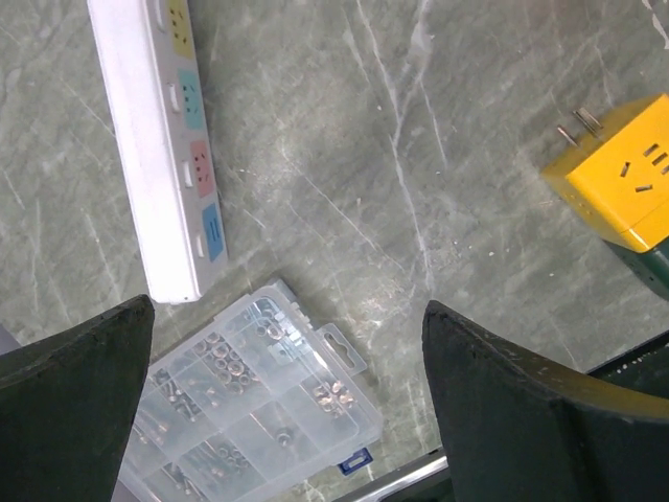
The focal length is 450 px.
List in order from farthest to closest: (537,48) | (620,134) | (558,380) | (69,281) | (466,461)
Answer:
(69,281) → (537,48) → (620,134) → (466,461) → (558,380)

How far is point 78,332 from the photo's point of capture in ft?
0.336

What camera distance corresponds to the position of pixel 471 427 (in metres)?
0.105

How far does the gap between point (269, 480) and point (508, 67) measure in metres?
0.333

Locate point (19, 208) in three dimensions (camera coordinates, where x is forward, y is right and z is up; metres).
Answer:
(0.329, -0.242, 0.033)

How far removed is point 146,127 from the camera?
0.229 meters

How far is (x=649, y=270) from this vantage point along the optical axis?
0.878 ft

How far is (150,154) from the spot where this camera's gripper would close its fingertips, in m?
0.137

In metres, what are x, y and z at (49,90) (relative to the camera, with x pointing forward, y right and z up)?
(0.303, -0.200, 0.113)

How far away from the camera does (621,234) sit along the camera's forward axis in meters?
0.254

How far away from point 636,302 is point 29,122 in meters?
0.448

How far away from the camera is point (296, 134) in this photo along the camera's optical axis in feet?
0.997

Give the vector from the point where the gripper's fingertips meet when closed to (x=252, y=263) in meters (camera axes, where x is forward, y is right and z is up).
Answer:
(0.183, -0.046, 0.010)

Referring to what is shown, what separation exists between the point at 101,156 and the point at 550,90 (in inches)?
11.99

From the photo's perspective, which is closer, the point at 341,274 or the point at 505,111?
the point at 505,111

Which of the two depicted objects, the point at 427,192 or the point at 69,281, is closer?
the point at 427,192

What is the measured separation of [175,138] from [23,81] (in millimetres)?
157

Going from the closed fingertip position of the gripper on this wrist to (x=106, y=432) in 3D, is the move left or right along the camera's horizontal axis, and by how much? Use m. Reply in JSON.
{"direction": "left", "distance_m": 0.042}

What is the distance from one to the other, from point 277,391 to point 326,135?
0.591 feet

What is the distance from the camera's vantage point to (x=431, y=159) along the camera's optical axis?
0.998ft

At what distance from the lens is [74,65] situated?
0.977ft

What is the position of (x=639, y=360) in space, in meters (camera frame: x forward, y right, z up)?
(0.335, 0.218, -0.079)

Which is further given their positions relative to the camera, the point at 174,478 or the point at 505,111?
the point at 174,478

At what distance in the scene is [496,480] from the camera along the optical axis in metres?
0.093

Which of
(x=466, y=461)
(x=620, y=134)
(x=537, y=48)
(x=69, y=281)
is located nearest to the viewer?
(x=466, y=461)

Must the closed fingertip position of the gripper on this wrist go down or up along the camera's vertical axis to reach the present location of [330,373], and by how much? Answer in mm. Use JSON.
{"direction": "down", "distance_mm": 66}

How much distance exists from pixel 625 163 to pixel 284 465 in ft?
0.961
